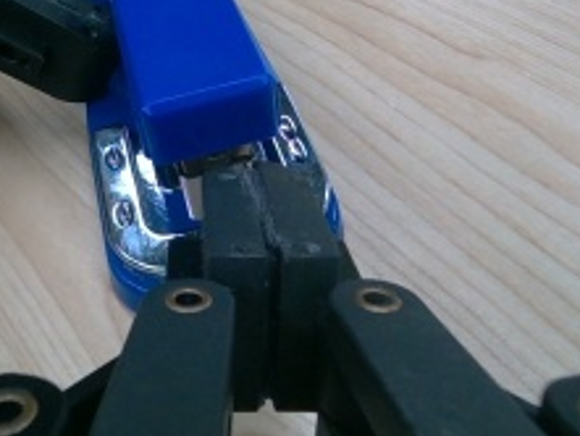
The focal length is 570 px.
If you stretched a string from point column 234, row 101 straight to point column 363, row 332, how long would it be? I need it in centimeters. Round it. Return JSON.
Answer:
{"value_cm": 4}
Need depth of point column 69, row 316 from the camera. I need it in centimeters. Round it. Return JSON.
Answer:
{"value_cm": 13}
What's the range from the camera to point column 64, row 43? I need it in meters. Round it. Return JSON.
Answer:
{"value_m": 0.14}
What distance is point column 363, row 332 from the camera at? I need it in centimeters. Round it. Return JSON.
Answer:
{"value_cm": 7}
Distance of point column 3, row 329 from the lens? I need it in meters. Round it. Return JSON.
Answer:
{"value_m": 0.13}
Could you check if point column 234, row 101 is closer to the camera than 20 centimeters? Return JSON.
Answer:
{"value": true}
